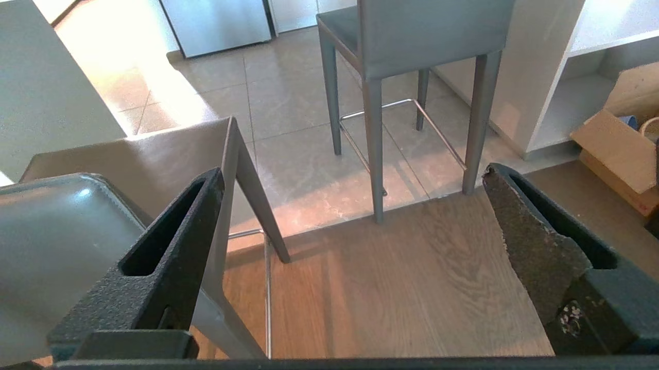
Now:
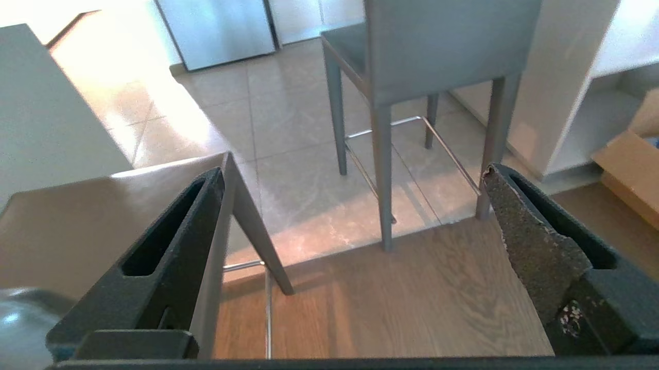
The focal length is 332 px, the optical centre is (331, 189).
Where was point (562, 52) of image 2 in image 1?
[542, 34]
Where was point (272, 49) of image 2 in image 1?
[268, 37]
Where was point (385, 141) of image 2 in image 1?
[376, 113]
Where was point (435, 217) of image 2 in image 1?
[424, 193]
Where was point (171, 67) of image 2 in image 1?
[168, 54]
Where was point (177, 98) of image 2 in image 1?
[175, 84]
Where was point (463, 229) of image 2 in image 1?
[450, 203]
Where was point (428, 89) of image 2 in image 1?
[418, 64]
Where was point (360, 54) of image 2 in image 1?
[354, 33]
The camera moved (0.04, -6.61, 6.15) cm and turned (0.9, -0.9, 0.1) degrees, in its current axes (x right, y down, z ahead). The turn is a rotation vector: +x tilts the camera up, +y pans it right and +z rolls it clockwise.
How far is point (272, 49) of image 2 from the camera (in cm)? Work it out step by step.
In image 1: (268, 37)
Lens distortion: small
With the camera's turn undone = (268, 37) rotated by (-0.9, 0.9, -0.1) degrees = (274, 44)
Shift in y = 44 - 49 = -5 px, too small to triangulate
Depth by eye ≈ 221.6 cm
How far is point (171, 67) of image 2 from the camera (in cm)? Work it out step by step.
In image 1: (168, 54)
Lens distortion: small
With the camera's turn undone = (168, 54) rotated by (-0.9, 0.9, -0.1) degrees = (175, 61)
Shift in y = 61 - 67 = -6 px, too small to triangulate
Depth by eye ≈ 230.3 cm
